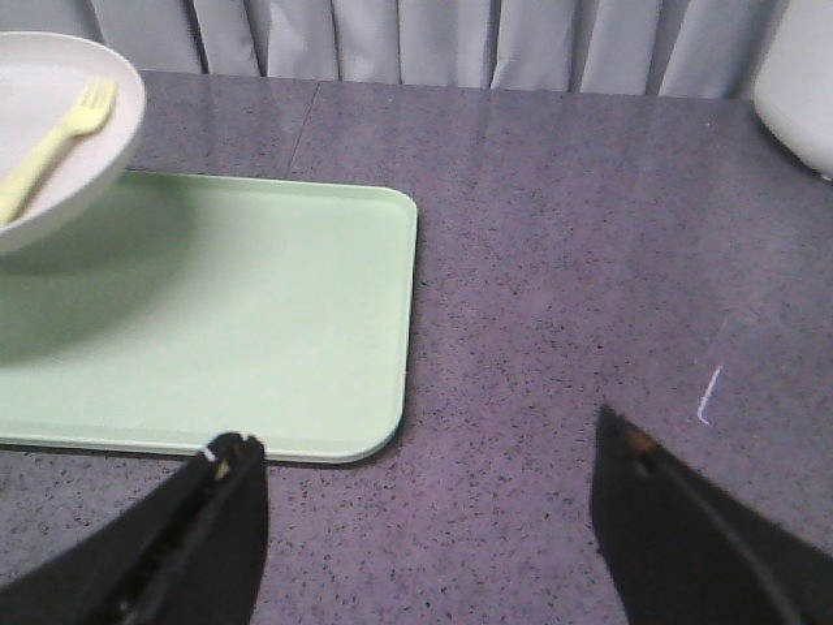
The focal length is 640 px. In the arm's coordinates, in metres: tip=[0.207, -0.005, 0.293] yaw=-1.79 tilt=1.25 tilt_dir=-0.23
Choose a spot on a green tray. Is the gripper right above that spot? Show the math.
Green tray: at (203, 306)
Spot straight below the gripper: below the picture
Offset right in the picture ≈ -0.138 m
Offset up in the picture ≈ 0.252 m
Picture right, in the arm's axes = (cos(yaw), sin(yaw)) = (cos(-1.79), sin(-1.79)) = (-0.217, -0.976)
Picture up, in the arm's axes = (-sin(yaw), cos(yaw)) = (0.976, -0.217)
Move = offset right × picture right + offset up × picture up = -0.138 × (-0.217, -0.976) + 0.252 × (0.976, -0.217) = (0.276, 0.080) m
Goal = tip + move = (0.207, -0.005) + (0.276, 0.080) = (0.483, 0.075) m
Distance to move = √(0.276² + 0.080²) = 0.287 m
Lined up (within 0.02 m)? 0.287 ≥ 0.02, so no
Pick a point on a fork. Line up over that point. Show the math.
Fork: at (87, 116)
Spot straight below the gripper: below the picture
Offset right in the picture ≈ -0.215 m
Offset up in the picture ≈ 0.334 m
Picture right, in the arm's axes = (cos(yaw), sin(yaw)) = (cos(-1.79), sin(-1.79)) = (-0.217, -0.976)
Picture up, in the arm's axes = (-sin(yaw), cos(yaw)) = (0.976, -0.217)
Move = offset right × picture right + offset up × picture up = -0.215 × (-0.217, -0.976) + 0.334 × (0.976, -0.217) = (0.373, 0.137) m
Goal = tip + move = (0.207, -0.005) + (0.373, 0.137) = (0.580, 0.132) m
Distance to move = √(0.373² + 0.137²) = 0.397 m
Already lined up (within 0.02 m)? 0.397 ≥ 0.02, so no
